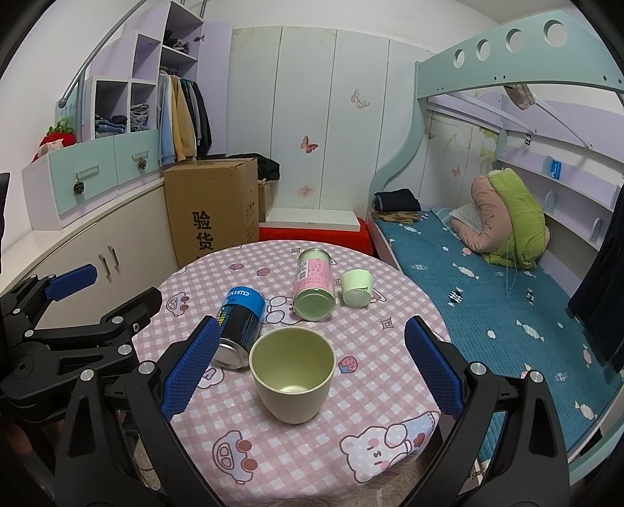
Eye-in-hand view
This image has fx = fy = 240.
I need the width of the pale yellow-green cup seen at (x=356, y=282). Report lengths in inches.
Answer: about 2.1 inches
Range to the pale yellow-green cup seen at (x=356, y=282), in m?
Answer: about 0.399 meters
